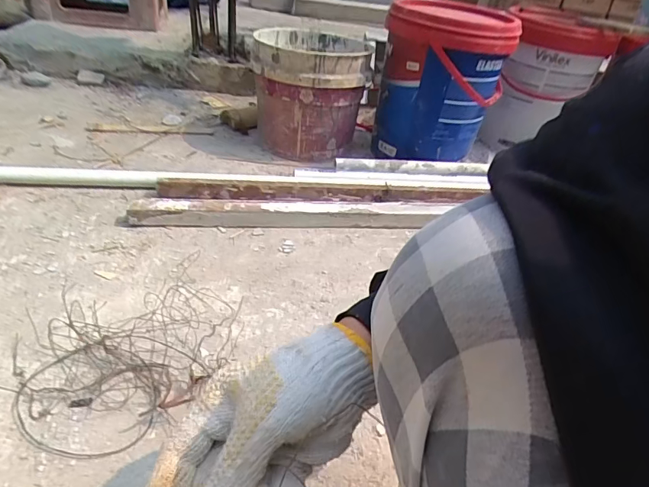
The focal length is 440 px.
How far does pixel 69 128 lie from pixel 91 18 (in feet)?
2.757

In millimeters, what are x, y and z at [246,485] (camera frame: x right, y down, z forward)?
(-41, 127, 228)

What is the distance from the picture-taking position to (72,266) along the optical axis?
0.700m

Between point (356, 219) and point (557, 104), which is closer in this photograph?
point (356, 219)

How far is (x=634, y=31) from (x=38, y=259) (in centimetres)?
136.4

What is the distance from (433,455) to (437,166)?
93.7 centimetres

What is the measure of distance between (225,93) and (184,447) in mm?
1363

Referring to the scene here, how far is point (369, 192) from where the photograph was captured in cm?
93.7

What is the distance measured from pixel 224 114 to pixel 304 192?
1.557 feet

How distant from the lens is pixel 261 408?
0.753ft

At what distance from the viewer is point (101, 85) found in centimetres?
138.7

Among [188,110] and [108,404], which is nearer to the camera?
[108,404]

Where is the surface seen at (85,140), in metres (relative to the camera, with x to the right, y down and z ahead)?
(-0.588, -0.255, 1.077)

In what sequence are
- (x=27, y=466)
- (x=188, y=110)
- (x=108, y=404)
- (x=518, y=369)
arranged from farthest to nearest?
(x=188, y=110) → (x=108, y=404) → (x=27, y=466) → (x=518, y=369)

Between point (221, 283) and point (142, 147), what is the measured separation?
0.542 meters

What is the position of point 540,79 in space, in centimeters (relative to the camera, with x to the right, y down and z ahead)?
(55.7, -42.3, 112.5)

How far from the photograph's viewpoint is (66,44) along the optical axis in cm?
141.0

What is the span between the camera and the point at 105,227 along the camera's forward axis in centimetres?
79.3

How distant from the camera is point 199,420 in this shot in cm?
25.4

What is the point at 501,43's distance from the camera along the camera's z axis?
34.87 inches

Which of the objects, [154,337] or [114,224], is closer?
[154,337]

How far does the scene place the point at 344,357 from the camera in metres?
0.257

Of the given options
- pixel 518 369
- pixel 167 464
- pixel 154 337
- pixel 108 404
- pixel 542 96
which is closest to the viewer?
pixel 518 369
